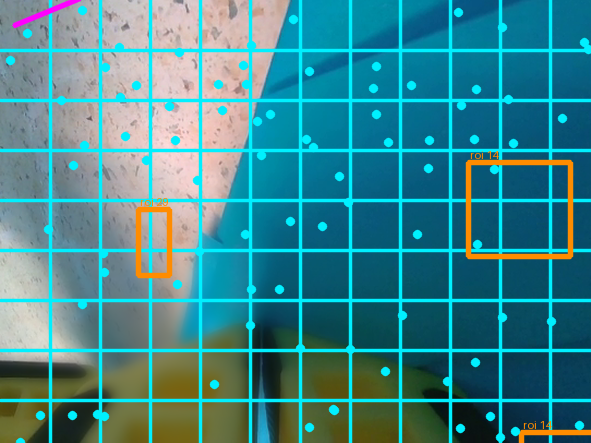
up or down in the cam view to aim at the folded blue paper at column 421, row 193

up

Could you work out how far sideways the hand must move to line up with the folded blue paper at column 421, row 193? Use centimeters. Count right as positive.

2.2

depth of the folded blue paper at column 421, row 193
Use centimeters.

6.0

